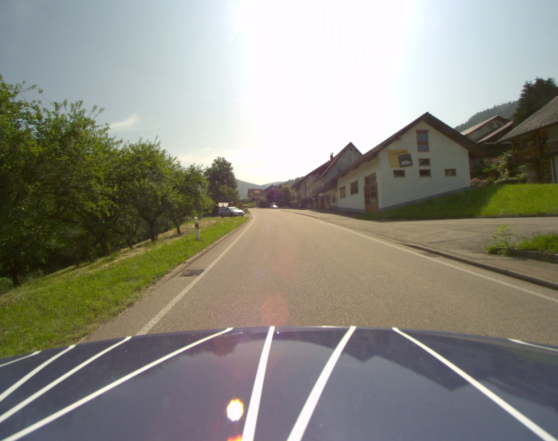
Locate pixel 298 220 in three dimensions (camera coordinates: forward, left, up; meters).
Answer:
(23.06, -1.90, 0.02)

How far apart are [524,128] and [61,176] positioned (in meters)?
38.5

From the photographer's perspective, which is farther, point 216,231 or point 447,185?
point 447,185

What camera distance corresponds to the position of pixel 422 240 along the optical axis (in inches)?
373

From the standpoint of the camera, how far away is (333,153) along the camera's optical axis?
181ft

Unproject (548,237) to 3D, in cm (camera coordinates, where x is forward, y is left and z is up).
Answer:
(712, -775, -47)

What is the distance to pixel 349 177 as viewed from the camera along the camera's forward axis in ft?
96.7

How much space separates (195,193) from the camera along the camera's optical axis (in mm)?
15628

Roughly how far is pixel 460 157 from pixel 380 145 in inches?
280

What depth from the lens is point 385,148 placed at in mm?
20972

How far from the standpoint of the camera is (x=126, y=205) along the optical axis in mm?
12183

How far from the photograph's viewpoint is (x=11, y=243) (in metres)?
6.10

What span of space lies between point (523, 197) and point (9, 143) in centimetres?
2284

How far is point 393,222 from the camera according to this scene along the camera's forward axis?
16.4 meters

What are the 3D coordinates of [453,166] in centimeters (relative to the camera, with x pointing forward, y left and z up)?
(2231, -1616, 509)

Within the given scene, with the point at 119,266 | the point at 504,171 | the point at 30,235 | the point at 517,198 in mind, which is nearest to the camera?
the point at 119,266

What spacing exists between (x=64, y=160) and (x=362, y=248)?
9993mm

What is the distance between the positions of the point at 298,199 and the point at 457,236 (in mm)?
70261

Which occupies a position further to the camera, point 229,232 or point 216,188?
point 216,188

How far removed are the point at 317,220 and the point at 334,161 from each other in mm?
28153

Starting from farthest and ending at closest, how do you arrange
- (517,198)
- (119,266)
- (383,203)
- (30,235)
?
(383,203), (517,198), (30,235), (119,266)

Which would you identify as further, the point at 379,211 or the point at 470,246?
the point at 379,211

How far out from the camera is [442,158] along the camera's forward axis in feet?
72.9
